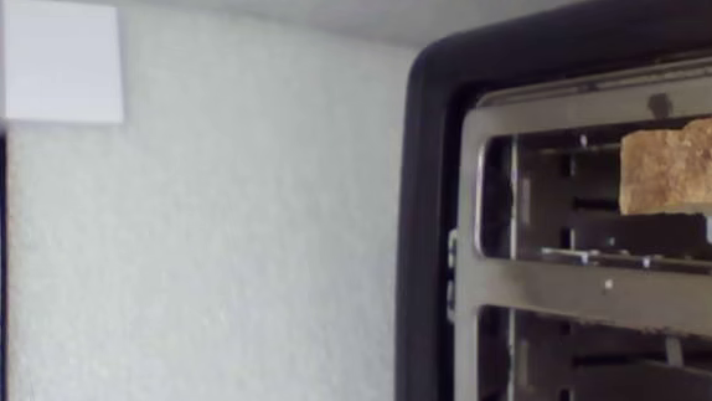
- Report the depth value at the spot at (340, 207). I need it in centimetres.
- Around 57 centimetres.
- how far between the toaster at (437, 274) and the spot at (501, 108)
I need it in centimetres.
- It comes to 9 centimetres.
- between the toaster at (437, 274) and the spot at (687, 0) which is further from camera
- I think the toaster at (437, 274).
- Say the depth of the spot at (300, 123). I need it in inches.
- I'd estimate 23 inches.
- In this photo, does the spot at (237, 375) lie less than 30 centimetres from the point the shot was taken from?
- No
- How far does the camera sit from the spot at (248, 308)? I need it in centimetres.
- The depth is 51 centimetres.
